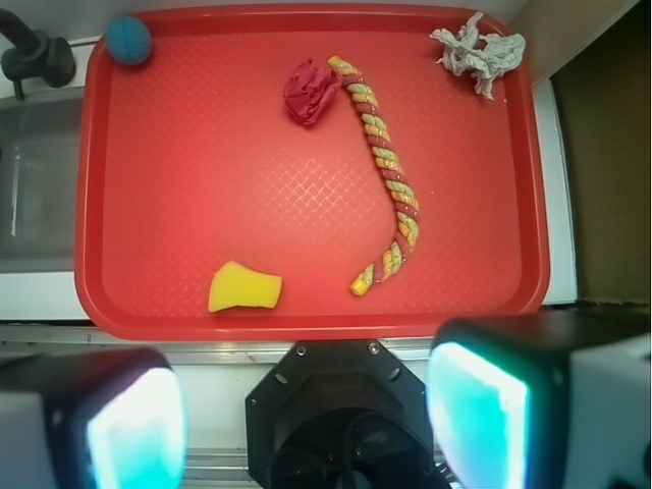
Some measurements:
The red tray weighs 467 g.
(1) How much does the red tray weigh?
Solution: 467 g
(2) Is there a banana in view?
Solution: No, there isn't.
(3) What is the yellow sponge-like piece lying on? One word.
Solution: Tray
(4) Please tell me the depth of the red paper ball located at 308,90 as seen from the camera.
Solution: About 11.2 inches
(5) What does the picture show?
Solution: A robot gripper's view of a red tray holding a twisted rope-like object, a yellow sponge-like piece, a blue ball and crumpled red and white items, beside a toy-like sink.
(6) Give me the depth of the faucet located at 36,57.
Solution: About 10.9 inches
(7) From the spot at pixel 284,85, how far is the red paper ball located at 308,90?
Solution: About 1.5 inches
